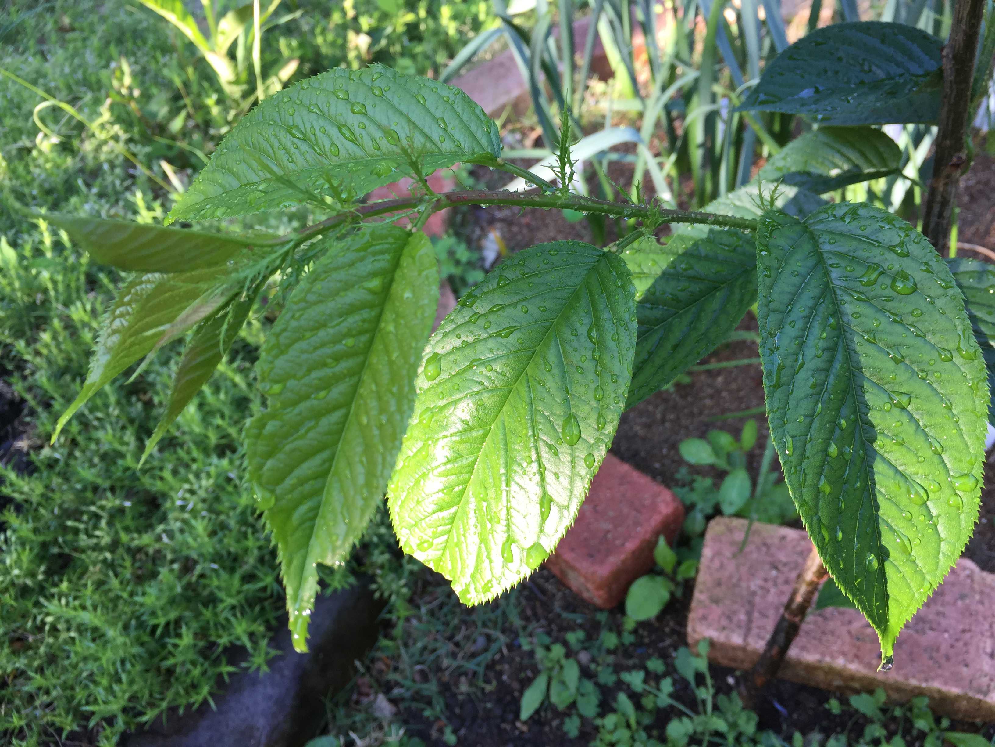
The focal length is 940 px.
Measured side to side, is the sunlit leaf at x=515, y=414 larger than 39mm?
yes

Measured side to side, is the green leaf at x=873, y=402 larger than 25mm?
yes

So how far away from us is the red brick at x=616, y=534 in this picture?
The camera is separated from the red brick at x=616, y=534 by 675mm.

How wide should I open the fingers to get around the thin plant stem at x=526, y=201?
The thin plant stem at x=526, y=201 has a width of 3mm.

From the camera's point of view, which is nearer: the thin plant stem at x=526, y=201 or the dark vertical stake at x=783, y=629?
Out of the thin plant stem at x=526, y=201 and the dark vertical stake at x=783, y=629, closest to the camera is the thin plant stem.

Estimate the physical length of the sunlit leaf at x=515, y=414 from the picture.
A ruler laid along the sunlit leaf at x=515, y=414 would read about 95mm.

Need depth of the green leaf at x=873, y=402 from the camera.
The range from the camera to the green leaf at x=873, y=402 is 262mm.

